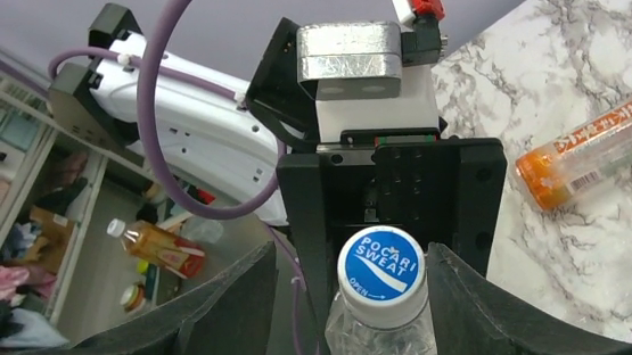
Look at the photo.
(1) For a robot that picked up the slim orange bottle at 145,241, which way would it carry it to reach the cap at 380,265, left or right in the frame?
Solution: right
(2) Given a 16 cm finger opening, is the slim orange bottle at 145,241 narrow enough?
Solution: yes
(3) In camera depth, does carrying the cap at 380,265 to the slim orange bottle at 145,241 take it farther from the lens or closer to the lens?
Solution: farther
